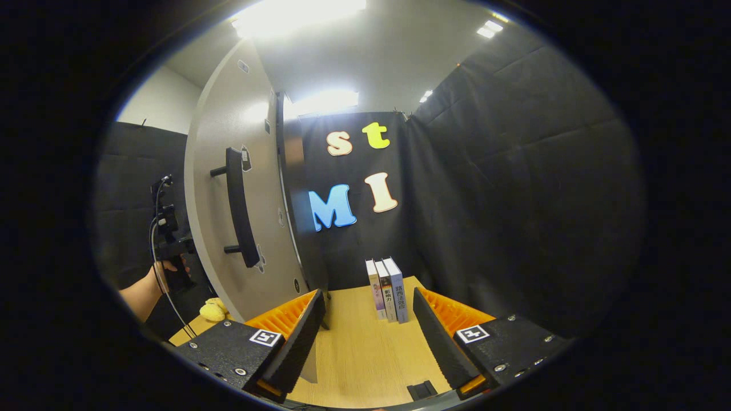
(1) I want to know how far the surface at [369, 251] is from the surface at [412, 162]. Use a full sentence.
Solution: A string stretched from the surface at [369, 251] to the surface at [412, 162] would measure 69.7cm.
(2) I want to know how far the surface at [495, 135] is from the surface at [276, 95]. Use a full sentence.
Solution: A string stretched from the surface at [495, 135] to the surface at [276, 95] would measure 83.8cm.
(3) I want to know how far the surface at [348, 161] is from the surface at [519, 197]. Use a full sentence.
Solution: A string stretched from the surface at [348, 161] to the surface at [519, 197] would measure 102.2cm.
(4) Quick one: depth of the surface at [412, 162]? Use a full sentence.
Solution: Measured from the camera, the surface at [412, 162] is 113.6cm away.
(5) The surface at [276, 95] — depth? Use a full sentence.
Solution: In camera coordinates, the surface at [276, 95] has a depth of 41.7cm.
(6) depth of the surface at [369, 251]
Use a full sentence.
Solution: By my estimate, the surface at [369, 251] is 106.9cm from the camera.
